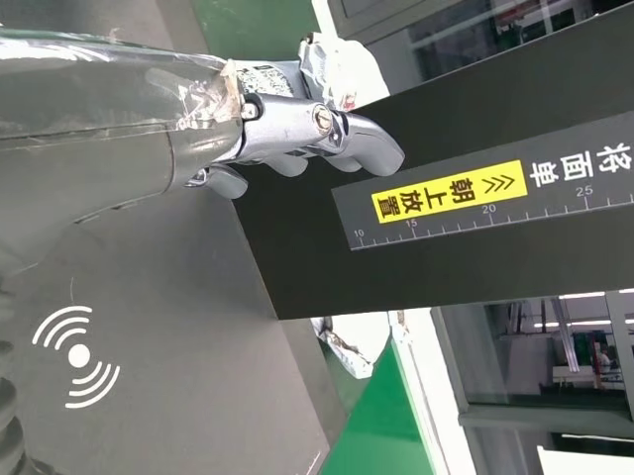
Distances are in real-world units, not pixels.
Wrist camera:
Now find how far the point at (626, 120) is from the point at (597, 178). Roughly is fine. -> approx. 31 mm
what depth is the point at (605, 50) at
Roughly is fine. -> approx. 218 mm
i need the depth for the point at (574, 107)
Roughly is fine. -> approx. 231 mm
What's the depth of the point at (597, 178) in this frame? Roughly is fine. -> approx. 239 mm
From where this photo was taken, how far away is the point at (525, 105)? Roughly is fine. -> approx. 240 mm
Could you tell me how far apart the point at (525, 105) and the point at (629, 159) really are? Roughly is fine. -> approx. 58 mm
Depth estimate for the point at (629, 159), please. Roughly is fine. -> approx. 230 mm
